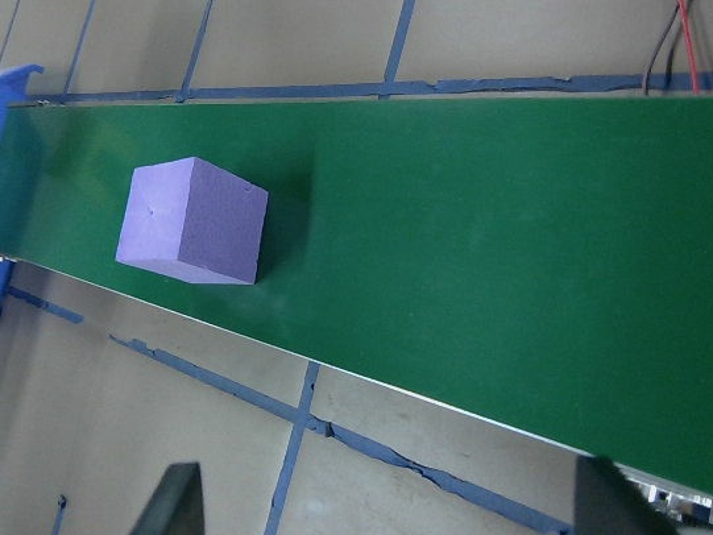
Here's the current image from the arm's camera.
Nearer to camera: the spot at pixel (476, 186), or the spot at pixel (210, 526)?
spot at pixel (476, 186)
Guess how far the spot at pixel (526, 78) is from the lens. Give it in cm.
37.0
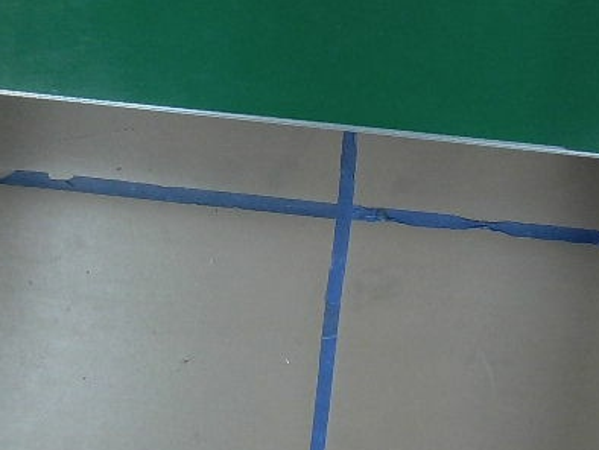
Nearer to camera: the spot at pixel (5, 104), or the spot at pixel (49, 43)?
spot at pixel (49, 43)
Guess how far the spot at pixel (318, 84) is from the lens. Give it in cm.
38.5
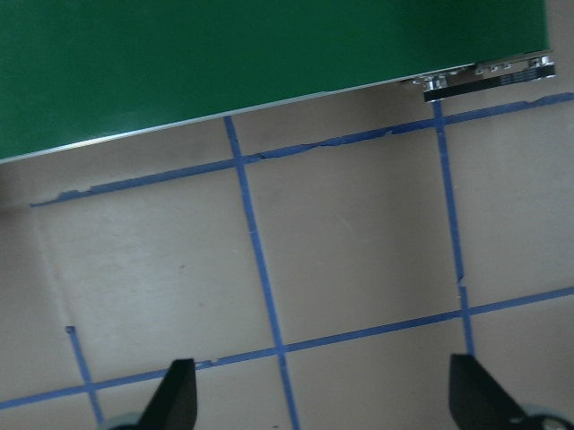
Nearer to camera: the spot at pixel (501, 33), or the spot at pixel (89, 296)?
spot at pixel (501, 33)
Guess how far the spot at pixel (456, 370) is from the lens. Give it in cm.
13.7
